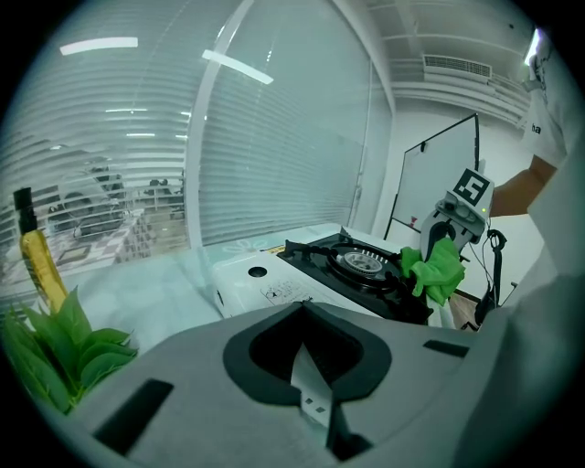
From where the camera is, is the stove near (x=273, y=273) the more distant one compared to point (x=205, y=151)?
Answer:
Nope.
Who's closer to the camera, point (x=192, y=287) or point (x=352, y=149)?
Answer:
Point (x=192, y=287) sits closer.
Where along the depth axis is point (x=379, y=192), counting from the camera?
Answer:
That's 1.736 m.
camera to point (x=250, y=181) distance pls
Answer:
Point (x=250, y=181) sits about 0.436 m away.
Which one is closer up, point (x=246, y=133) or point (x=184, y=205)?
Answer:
Point (x=184, y=205) is closer to the camera.
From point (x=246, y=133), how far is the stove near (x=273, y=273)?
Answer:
About 0.428 m apart.
